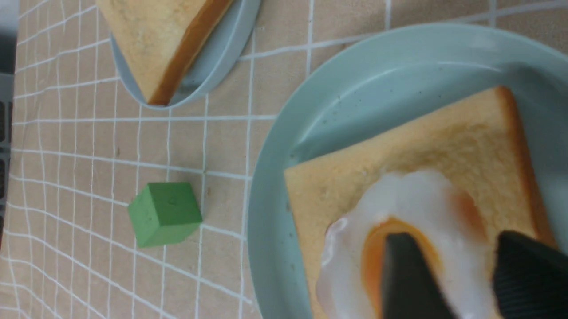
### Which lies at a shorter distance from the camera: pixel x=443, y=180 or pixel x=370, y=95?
Pixel x=443, y=180

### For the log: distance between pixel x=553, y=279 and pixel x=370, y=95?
125 millimetres

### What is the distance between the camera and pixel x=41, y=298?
536 millimetres

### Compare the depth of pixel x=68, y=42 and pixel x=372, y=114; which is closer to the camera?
Pixel x=372, y=114

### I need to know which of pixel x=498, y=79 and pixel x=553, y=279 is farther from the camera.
Pixel x=498, y=79

